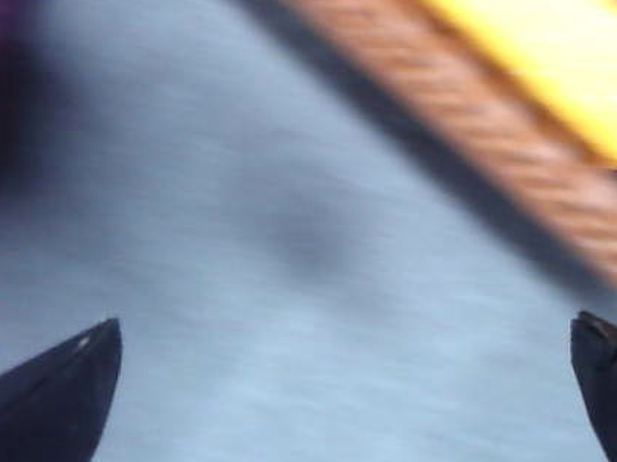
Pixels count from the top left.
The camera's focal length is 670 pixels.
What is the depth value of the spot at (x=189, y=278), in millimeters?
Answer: 264
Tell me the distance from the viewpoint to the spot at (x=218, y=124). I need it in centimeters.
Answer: 27.8
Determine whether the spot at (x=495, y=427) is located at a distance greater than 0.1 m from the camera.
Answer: Yes
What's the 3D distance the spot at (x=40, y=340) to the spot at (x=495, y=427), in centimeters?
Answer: 17.8
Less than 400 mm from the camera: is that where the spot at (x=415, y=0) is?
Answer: Yes
